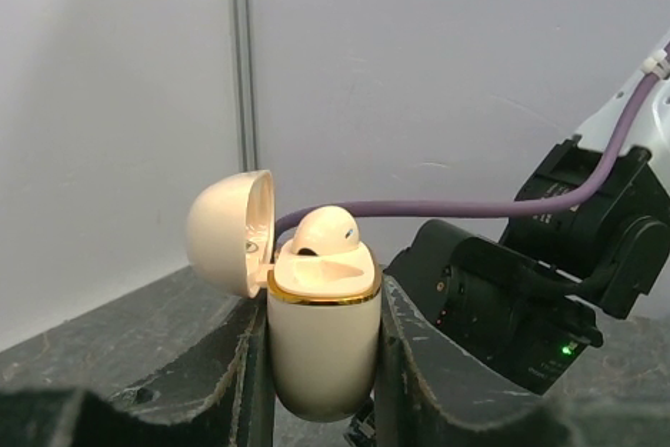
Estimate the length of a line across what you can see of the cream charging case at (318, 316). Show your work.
Actual size: about 5.2 cm
Opposite edges: (228, 178), (369, 393)
Apparent size = sqrt((369 - 228)^2 + (393 - 178)^2) = 257 px
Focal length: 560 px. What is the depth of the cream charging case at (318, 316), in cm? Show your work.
Depth = focal length * actual size / apparent size = 560 * 5.2 / 257 = 11.3 cm
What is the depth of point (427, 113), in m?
0.858
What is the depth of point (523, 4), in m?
0.748
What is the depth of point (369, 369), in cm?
11.3
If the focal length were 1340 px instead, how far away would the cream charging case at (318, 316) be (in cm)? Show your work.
Depth = focal length * actual size / apparent size = 1340 * 5.2 / 257 = 27.1 cm
